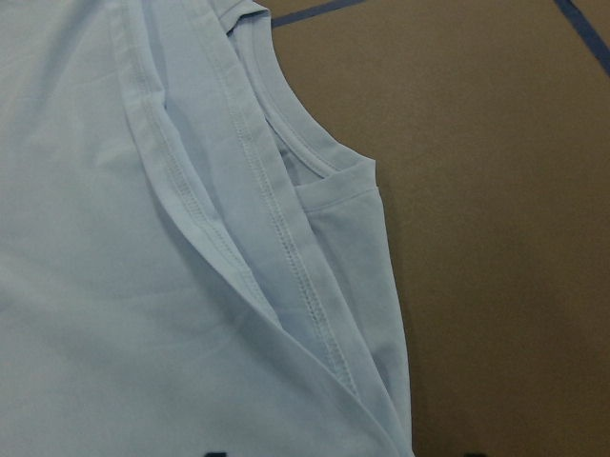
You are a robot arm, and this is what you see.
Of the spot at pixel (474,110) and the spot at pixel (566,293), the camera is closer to the spot at pixel (566,293).
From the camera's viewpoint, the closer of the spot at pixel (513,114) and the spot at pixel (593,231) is the spot at pixel (593,231).
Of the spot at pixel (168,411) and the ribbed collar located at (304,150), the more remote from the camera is the ribbed collar located at (304,150).
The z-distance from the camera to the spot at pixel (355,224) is 24 centimetres.
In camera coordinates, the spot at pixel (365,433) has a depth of 19 centimetres.
